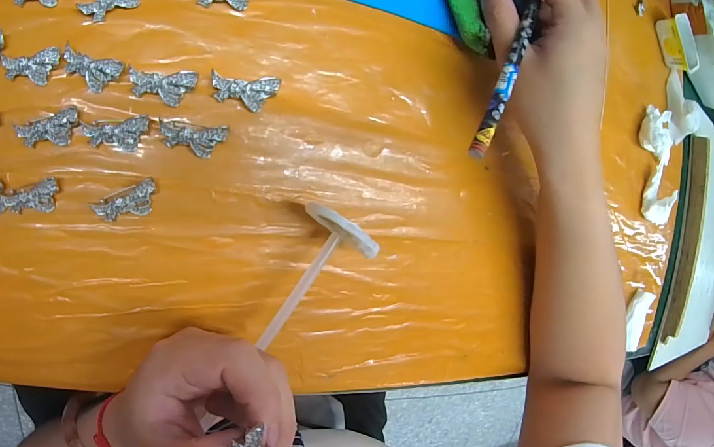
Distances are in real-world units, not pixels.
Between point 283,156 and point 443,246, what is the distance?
0.377 feet

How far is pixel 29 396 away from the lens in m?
0.319

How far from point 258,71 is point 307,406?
0.987 feet

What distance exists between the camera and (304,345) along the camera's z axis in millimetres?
220

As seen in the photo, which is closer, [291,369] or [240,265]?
[240,265]

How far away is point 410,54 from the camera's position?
0.218m

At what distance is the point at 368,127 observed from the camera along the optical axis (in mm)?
214

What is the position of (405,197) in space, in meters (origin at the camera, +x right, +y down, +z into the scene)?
(0.028, -0.015, 0.231)

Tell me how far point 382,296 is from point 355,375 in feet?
0.176

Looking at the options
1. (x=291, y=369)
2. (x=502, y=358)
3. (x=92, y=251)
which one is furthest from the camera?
(x=502, y=358)

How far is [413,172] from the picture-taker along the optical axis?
0.230 m

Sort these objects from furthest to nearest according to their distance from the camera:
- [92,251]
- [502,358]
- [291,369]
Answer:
[502,358] → [291,369] → [92,251]

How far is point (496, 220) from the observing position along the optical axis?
26.5 centimetres

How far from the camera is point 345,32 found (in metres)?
0.200

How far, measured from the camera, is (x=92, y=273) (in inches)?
6.44

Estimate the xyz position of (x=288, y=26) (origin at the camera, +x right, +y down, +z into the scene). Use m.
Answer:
(-0.031, -0.102, 0.187)

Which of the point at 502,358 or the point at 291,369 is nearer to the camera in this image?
the point at 291,369

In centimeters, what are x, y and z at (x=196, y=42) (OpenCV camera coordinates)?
(-7.3, -9.0, 16.9)

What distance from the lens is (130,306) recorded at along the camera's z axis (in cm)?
17.5

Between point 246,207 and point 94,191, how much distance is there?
0.249 feet

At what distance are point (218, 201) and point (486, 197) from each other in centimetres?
16.8

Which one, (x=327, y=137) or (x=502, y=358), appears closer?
(x=327, y=137)

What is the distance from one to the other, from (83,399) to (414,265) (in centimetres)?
22.7
